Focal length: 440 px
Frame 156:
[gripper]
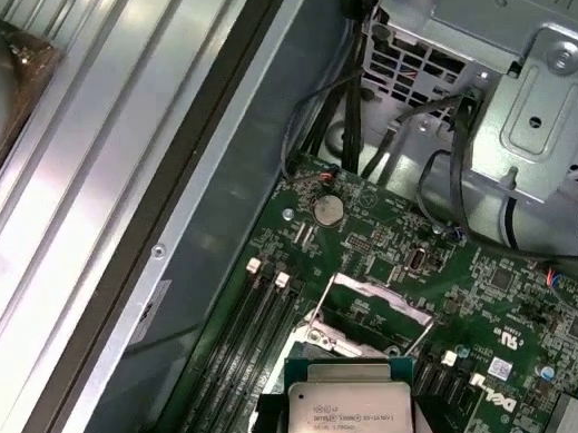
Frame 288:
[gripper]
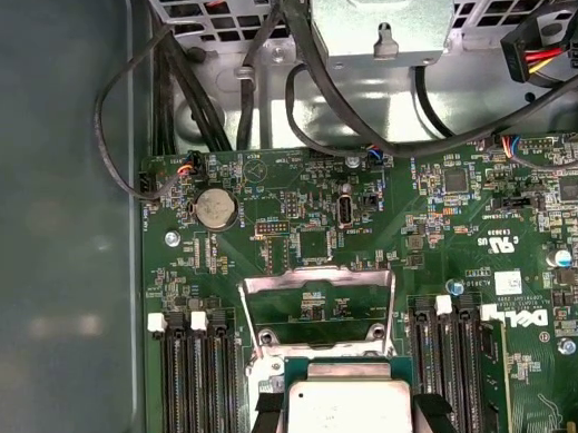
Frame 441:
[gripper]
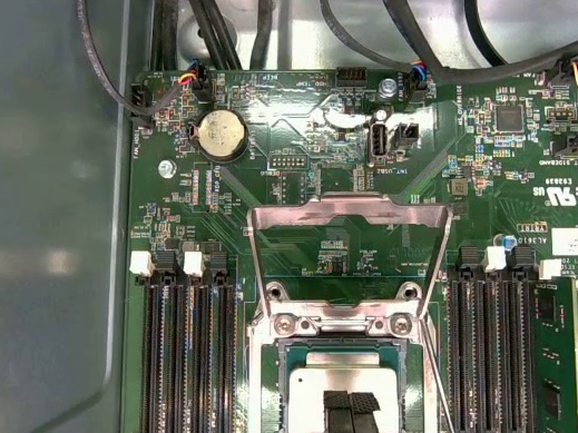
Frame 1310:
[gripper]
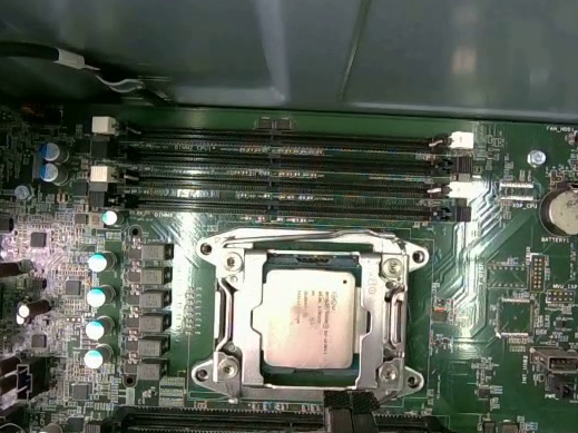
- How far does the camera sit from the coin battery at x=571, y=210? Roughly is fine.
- 19 cm
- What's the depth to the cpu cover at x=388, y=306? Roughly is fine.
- 19 cm
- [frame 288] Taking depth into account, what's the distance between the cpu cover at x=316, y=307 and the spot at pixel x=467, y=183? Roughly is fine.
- 10 cm
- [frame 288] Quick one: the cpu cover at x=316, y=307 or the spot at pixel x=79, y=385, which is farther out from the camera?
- The cpu cover at x=316, y=307
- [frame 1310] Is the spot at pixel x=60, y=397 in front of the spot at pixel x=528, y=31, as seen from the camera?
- No
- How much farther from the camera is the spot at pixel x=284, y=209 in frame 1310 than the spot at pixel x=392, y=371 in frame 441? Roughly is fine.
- 3 cm
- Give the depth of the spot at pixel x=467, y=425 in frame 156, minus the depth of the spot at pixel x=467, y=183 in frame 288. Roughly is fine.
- 5 cm
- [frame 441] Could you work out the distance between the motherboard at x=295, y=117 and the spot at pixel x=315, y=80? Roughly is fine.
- 2 cm
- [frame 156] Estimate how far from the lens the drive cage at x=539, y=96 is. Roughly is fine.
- 21 cm
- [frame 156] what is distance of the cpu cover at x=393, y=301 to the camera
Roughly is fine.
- 29 cm
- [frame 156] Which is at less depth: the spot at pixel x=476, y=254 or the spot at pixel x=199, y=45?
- The spot at pixel x=476, y=254
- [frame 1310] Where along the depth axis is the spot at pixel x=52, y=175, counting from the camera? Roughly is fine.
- 19 cm
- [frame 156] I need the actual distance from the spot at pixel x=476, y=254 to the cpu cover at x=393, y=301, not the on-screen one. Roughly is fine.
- 6 cm
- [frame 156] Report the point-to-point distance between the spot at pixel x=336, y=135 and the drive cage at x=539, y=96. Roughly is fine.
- 14 cm
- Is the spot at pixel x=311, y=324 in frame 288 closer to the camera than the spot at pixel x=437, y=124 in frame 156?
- Yes
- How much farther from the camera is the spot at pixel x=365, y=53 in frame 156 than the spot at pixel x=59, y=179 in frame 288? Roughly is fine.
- 10 cm
